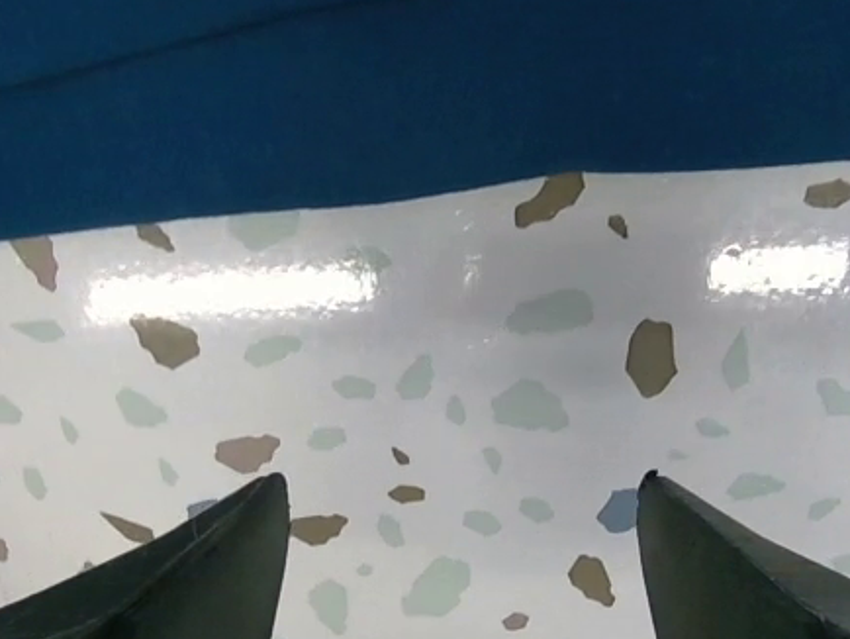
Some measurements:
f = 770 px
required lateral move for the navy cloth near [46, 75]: left
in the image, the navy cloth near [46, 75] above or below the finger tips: above
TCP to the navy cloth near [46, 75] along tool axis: 8.6 cm
